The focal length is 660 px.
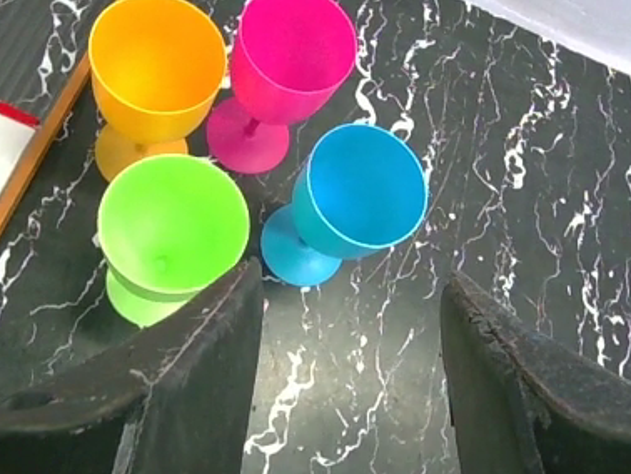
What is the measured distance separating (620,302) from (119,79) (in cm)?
52.2

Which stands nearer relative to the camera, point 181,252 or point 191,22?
point 191,22

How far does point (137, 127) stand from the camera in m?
0.415

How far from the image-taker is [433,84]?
0.661 m

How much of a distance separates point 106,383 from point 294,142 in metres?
0.523

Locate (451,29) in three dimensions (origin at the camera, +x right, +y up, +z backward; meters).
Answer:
(0.147, 0.224, -0.688)

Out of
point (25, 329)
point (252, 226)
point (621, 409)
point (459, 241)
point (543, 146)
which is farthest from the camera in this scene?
point (543, 146)

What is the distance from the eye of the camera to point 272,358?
1.772 ft

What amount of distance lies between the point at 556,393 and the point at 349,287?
498mm

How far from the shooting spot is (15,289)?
49.9 centimetres

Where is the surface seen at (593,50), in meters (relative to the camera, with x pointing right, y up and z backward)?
(0.327, 0.219, -0.738)

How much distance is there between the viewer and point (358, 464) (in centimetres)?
53.7

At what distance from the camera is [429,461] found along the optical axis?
1.823 ft

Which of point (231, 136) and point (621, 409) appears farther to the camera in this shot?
point (231, 136)

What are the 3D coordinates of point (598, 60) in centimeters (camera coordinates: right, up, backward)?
(33.4, 20.8, -74.1)

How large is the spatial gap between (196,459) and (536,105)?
67.6 centimetres

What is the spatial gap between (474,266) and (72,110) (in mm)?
382

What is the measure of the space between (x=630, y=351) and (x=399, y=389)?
25.7cm

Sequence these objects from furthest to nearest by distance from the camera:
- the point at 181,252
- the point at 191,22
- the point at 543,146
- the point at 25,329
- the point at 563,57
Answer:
the point at 563,57 → the point at 543,146 → the point at 25,329 → the point at 181,252 → the point at 191,22

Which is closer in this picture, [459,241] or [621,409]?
[621,409]

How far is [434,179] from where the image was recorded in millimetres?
631

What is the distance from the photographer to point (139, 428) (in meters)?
0.072

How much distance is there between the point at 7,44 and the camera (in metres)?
0.542
